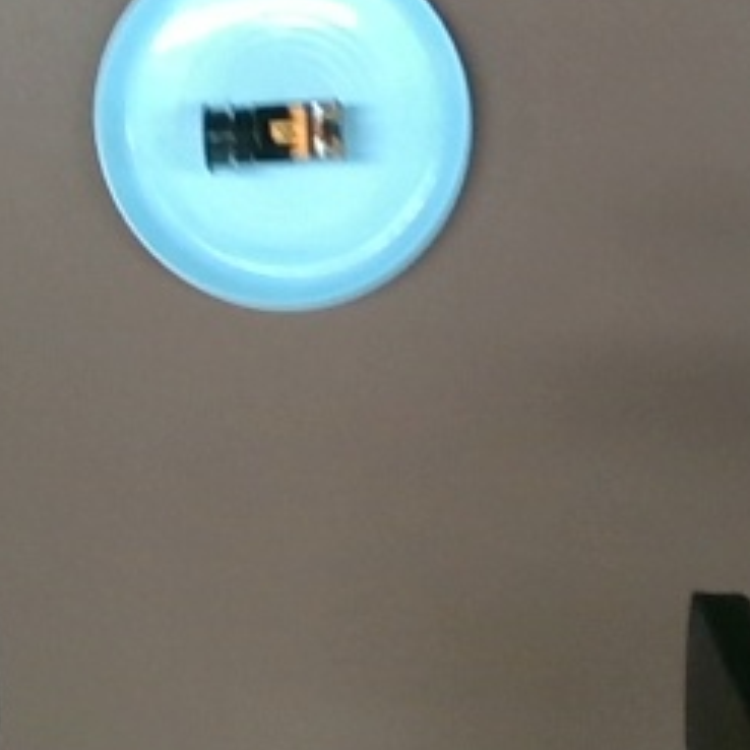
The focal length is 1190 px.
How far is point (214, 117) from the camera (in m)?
0.577
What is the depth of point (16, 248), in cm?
61.0
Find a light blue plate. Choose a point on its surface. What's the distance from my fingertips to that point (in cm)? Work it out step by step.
Where the fingertips would meet: at (340, 658), depth ≈ 16.4 cm
Light blue plate: at (260, 16), depth ≈ 58.3 cm
Ahead = object depth - fingertip depth = 58.3 - 16.4 = 41.9 cm
Right of the fingertips ≈ -6.6 cm
Down from the fingertips ≈ -15.8 cm
Straight-line distance = √(ahead² + right² + down²) = √(41.9² + (-6.6)² + (-15.8)²) = 45.3 cm
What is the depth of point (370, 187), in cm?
59.1
